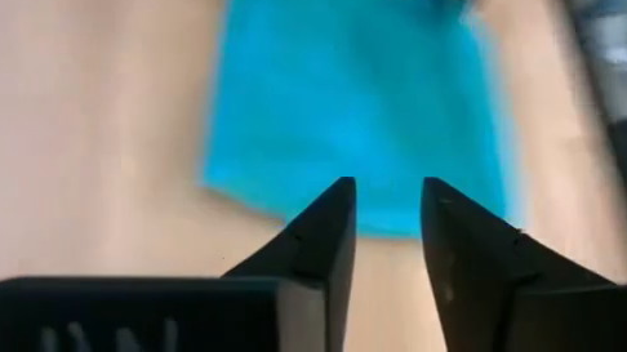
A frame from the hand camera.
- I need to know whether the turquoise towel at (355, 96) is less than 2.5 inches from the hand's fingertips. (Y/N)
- N.
